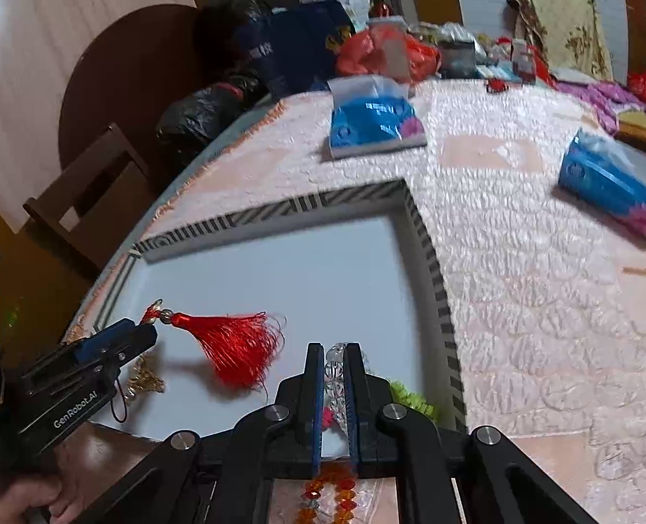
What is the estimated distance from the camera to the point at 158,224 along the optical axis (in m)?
0.427

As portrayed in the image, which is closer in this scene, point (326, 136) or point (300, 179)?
point (300, 179)

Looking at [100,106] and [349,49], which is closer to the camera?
[349,49]

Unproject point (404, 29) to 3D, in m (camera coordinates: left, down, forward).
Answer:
(-0.154, -0.449, 0.437)

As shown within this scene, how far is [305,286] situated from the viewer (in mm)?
256

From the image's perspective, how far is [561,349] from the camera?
6.16 inches

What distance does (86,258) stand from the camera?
0.596 metres

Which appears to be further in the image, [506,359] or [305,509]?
[506,359]

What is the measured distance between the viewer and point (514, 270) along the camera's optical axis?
0.695ft

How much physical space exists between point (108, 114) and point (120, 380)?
0.946 m

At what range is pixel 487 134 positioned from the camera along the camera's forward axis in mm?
366

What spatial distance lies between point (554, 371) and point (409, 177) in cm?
25.5

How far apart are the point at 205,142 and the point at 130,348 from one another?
0.713 m

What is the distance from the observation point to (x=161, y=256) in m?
0.343

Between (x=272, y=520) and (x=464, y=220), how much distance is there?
0.290m

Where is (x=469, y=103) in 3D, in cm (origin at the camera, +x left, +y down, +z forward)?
(-26.7, -29.7, 45.6)

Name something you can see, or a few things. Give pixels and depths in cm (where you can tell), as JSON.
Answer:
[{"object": "pink fringed tablecloth", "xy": [545, 321], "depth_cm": 17.5}, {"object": "tassel", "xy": [236, 345], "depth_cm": 20.0}, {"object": "orange bead string", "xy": [329, 502]}, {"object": "clear crystal bead bracelet", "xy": [336, 369]}]

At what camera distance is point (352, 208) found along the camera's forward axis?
11.47 inches
